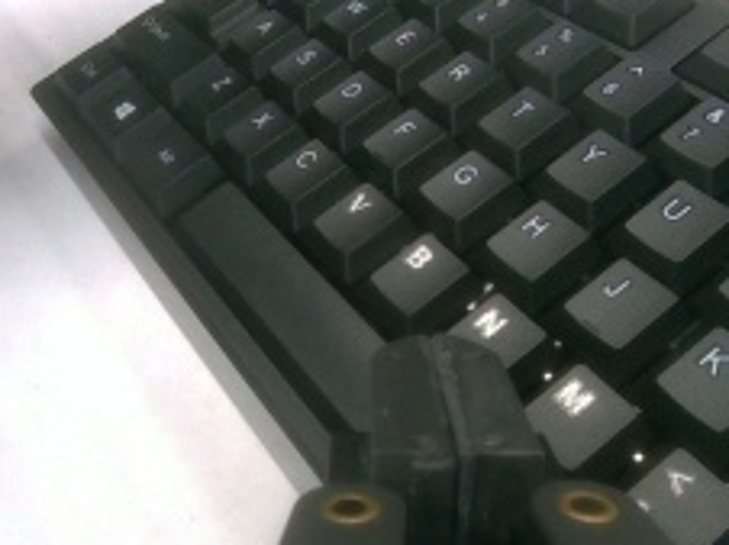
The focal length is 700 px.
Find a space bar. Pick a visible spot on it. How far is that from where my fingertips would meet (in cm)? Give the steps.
Where the fingertips would meet: pixel (422, 385), depth ~ 11.2 cm
Space bar: pixel (314, 333), depth ~ 12.5 cm
Forward = object depth - fingertip depth = 12.5 - 11.2 = 1.3 cm
Right of the fingertips ~ -1.8 cm
Down from the fingertips ~ -0.9 cm
Total distance = sqrt(forward**2 + right**2 + down**2) = sqrt(1.3**2 + (-1.8)**2 + (-0.9)**2) = 2.4 cm
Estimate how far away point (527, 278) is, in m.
0.119
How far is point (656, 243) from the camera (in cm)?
11.6
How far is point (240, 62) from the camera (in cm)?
17.3
